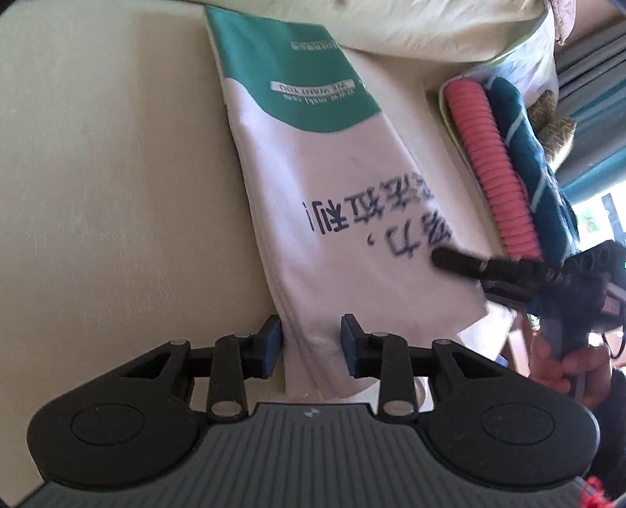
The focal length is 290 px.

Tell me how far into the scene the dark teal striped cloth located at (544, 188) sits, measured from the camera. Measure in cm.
43.6 cm.
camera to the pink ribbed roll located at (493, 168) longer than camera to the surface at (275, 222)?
Yes.
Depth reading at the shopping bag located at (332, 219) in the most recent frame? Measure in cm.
18.5 cm.
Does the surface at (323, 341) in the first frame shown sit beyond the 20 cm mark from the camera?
No.
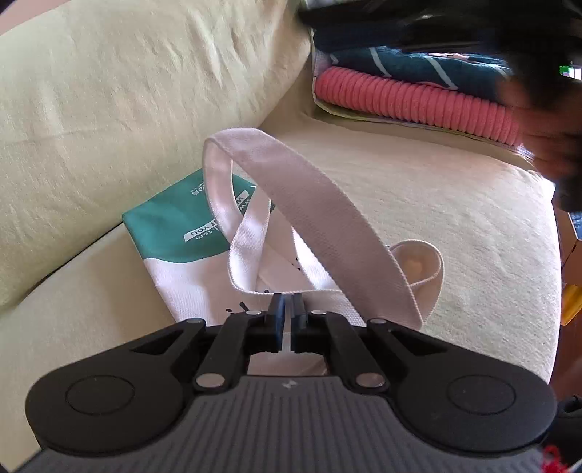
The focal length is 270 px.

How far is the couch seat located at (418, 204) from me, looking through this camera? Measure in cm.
25.8 cm.
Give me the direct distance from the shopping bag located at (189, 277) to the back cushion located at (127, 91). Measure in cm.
31.8 cm.
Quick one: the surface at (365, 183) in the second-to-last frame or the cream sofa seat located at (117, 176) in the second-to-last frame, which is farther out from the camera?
The surface at (365, 183) in the second-to-last frame.
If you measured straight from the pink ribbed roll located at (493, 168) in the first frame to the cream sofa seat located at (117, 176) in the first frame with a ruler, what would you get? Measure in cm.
59.2 cm.
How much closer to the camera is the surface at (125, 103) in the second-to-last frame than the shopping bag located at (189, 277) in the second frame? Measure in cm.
6.7 cm.
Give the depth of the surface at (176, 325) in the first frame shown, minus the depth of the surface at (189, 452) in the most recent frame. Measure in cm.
9.2 cm.
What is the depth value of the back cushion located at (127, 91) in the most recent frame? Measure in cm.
30.5 cm.
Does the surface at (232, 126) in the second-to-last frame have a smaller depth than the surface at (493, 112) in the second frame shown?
Yes.
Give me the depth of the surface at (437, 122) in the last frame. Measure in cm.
42.4 cm.
